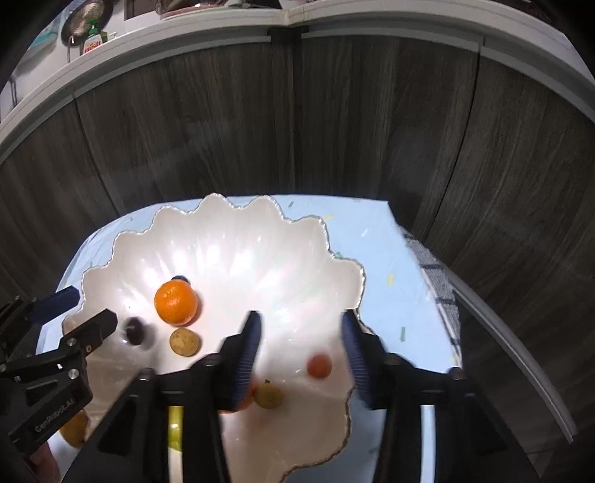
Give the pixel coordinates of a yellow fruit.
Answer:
(74,427)

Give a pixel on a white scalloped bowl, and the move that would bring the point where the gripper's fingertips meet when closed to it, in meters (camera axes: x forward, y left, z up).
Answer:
(238, 238), offset (0.108, 0.068, 0.055)

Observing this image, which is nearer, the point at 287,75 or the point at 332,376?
the point at 332,376

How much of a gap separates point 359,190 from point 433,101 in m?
0.227

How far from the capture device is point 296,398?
150 millimetres

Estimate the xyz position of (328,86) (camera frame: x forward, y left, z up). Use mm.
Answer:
(333, -51, 310)

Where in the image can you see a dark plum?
(135,331)

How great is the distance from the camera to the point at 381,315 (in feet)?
0.693

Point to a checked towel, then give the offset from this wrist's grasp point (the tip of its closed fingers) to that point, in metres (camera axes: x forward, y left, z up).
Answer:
(435, 275), offset (0.114, -0.162, 0.012)

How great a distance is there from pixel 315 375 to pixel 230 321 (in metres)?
0.097

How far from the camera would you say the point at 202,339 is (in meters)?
0.193

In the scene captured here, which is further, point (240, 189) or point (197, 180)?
point (240, 189)

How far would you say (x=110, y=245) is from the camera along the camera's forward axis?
28.0 cm

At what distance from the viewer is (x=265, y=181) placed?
554mm

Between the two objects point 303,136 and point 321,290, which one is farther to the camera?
point 303,136

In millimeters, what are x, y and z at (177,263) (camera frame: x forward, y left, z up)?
(235, 141, -9)

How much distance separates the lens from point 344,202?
0.327 metres

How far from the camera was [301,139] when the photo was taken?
0.489m

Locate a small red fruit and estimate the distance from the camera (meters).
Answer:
(319, 366), 0.162 meters

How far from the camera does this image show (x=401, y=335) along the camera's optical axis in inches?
7.65

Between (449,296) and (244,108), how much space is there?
489 mm

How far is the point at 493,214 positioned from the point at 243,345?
301 mm
